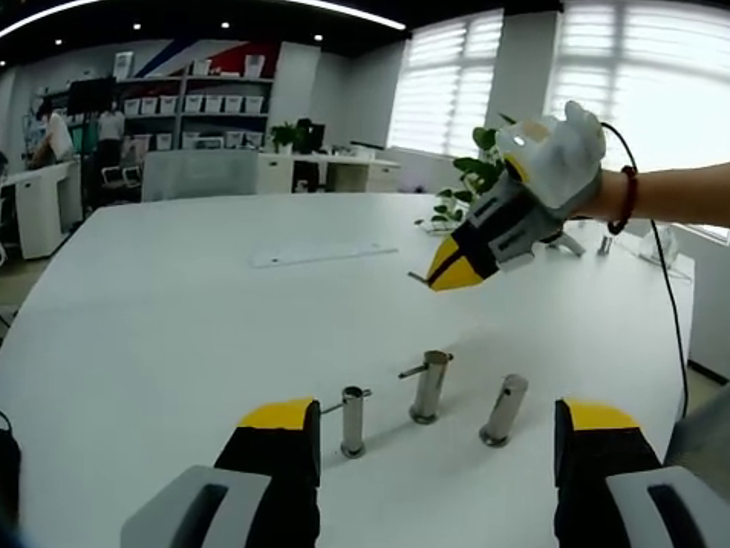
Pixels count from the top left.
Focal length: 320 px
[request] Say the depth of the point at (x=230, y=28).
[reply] Estimated at 152.6 in.
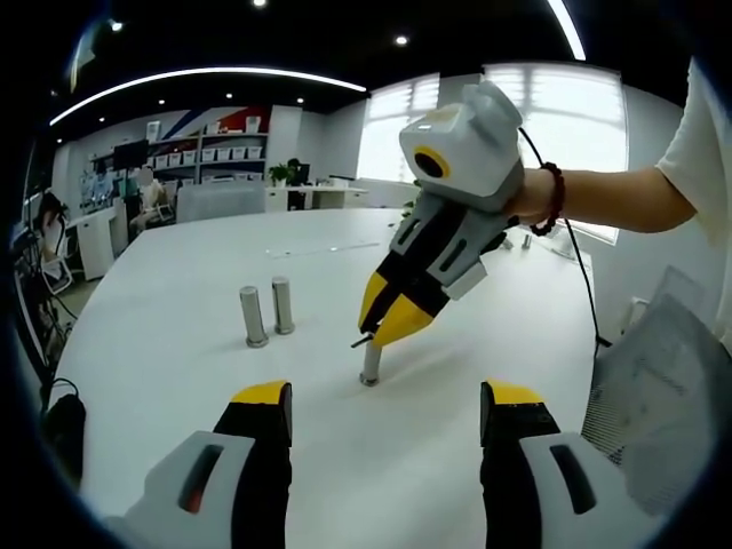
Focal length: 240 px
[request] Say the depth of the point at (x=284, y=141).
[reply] Estimated at 169.2 in.
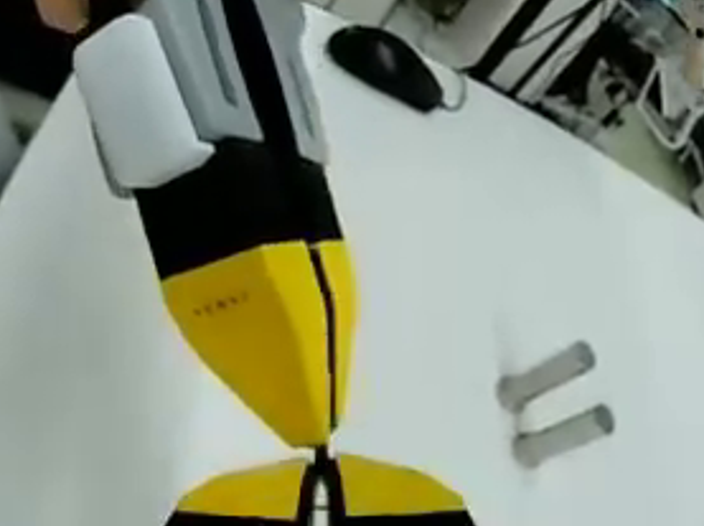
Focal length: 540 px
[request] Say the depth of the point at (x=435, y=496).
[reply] Estimated at 3.5 in.
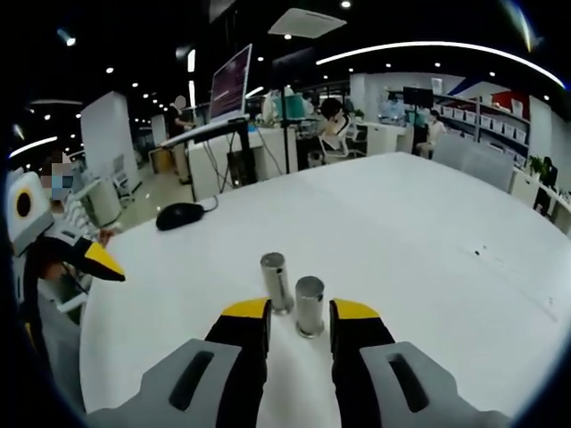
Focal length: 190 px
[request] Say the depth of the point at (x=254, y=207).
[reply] Estimated at 14.4 in.
